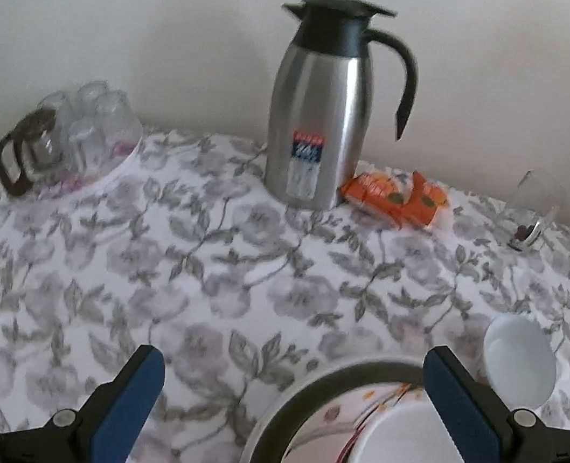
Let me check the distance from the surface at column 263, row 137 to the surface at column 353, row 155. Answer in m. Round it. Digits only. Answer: 0.22
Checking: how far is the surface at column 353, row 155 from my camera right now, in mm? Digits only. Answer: 412
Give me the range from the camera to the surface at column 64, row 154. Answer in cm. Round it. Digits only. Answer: 42
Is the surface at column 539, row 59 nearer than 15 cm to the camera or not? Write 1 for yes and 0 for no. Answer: 0
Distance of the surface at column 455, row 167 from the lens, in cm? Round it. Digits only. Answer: 54
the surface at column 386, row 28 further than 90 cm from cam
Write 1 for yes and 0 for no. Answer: 0
